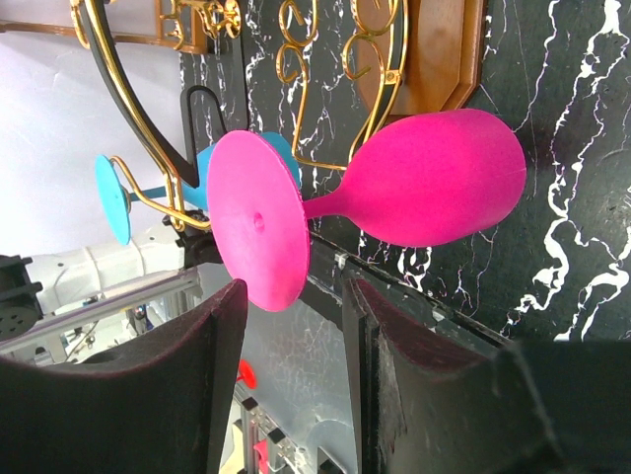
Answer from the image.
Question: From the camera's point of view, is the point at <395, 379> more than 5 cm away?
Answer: Yes.

